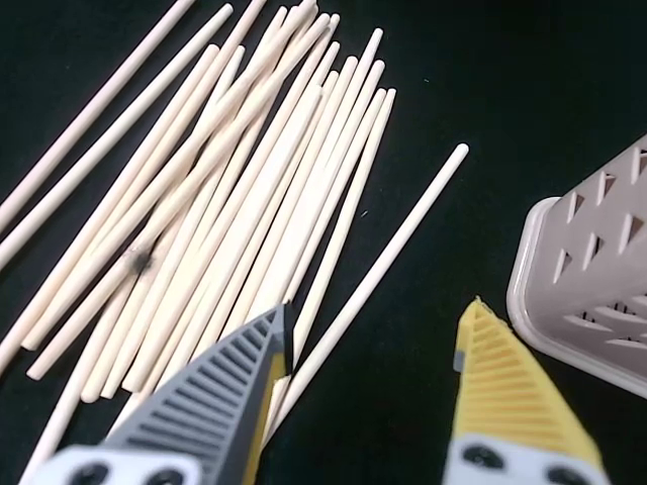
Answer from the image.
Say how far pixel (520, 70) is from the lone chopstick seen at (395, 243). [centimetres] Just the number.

12

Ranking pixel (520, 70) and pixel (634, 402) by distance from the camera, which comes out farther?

pixel (520, 70)

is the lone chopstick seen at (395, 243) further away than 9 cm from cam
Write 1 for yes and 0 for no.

1

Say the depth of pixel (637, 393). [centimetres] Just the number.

18

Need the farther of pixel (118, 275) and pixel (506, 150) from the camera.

pixel (506, 150)

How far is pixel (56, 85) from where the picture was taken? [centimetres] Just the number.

20

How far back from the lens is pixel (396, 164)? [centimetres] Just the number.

20

